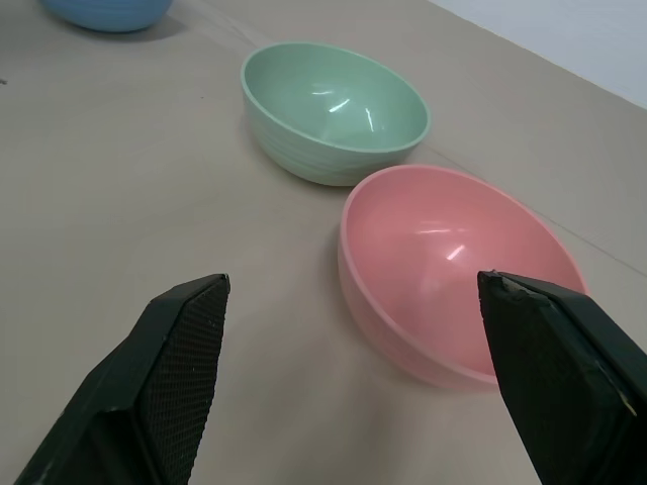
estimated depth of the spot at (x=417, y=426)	182 millimeters
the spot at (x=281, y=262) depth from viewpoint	226 millimeters
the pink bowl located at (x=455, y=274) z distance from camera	242 millimeters
